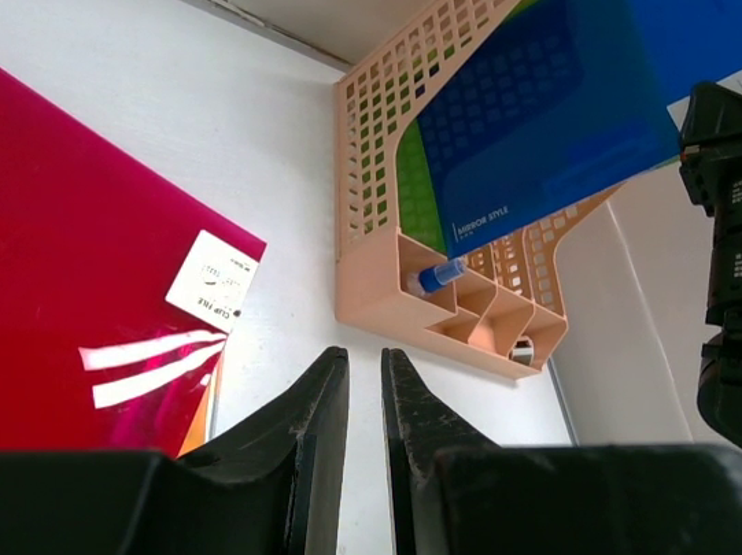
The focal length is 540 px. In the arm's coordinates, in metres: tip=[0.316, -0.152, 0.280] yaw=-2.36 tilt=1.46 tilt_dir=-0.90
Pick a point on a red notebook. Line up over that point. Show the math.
Red notebook: pixel (96, 284)
Spot straight below the gripper: (62, 489)
Error right in the picture ≈ -0.021 m, ignoring height (the point only appears right of the landing spot because of the viewpoint)
Error up in the picture ≈ 0.122 m
Picture right, in the arm's axes = (cos(yaw), sin(yaw)) = (cos(-2.36), sin(-2.36)) = (-0.710, -0.704)
Picture up, in the arm's axes = (-sin(yaw), cos(yaw)) = (0.704, -0.710)
Move = error right · picture right + error up · picture up = -0.021 · (-0.710, -0.704) + 0.122 · (0.704, -0.710) = (0.101, -0.072) m
Target = tip + move = (0.316, -0.152) + (0.101, -0.072) = (0.417, -0.224) m
Distance to move = √(0.101² + (-0.072)²) = 0.124 m
Already lined up (within 0.02 m)? 0.124 ≥ 0.02, so no
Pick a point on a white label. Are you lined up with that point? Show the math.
White label: pixel (209, 289)
Spot straight below the gripper: (62, 489)
Error right in the picture ≈ 0.052 m
Error up in the picture ≈ 0.145 m
Picture right, in the arm's axes = (cos(yaw), sin(yaw)) = (cos(-2.36), sin(-2.36)) = (-0.710, -0.704)
Picture up, in the arm's axes = (-sin(yaw), cos(yaw)) = (0.704, -0.710)
Move = error right · picture right + error up · picture up = 0.052 · (-0.710, -0.704) + 0.145 · (0.704, -0.710) = (0.065, -0.140) m
Target = tip + move = (0.316, -0.152) + (0.065, -0.140) = (0.381, -0.292) m
Distance to move = √(0.065² + (-0.140)²) = 0.154 m
Lined up (within 0.02 m)? 0.154 ≥ 0.02, so no
